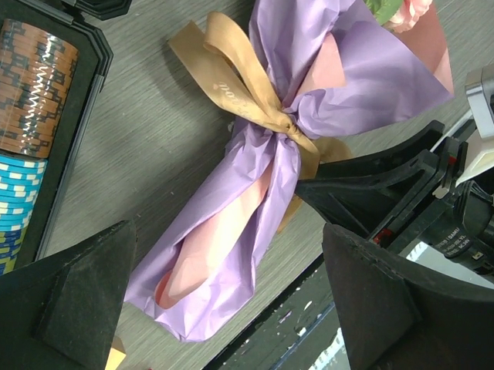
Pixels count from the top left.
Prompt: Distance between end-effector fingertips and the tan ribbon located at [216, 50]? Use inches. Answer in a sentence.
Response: Distance from the claw tips to the tan ribbon is estimated at 5.3 inches.

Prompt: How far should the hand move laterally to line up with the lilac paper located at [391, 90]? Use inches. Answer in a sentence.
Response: Seen from the wrist camera, the lilac paper is offset from the fingertips by 5.3 inches to the right.

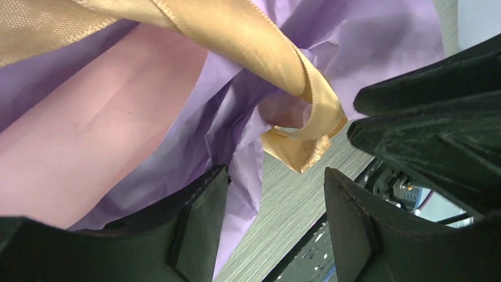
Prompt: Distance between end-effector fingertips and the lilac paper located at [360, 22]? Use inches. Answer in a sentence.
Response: Distance from the claw tips to the lilac paper located at [360, 22] is estimated at 3.7 inches.

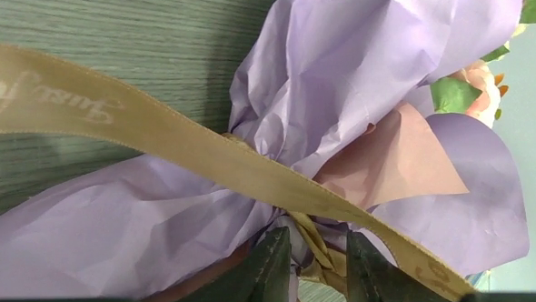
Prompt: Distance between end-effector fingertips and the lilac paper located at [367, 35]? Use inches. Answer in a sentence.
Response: Distance from the claw tips to the lilac paper located at [367, 35] is estimated at 3.3 inches.

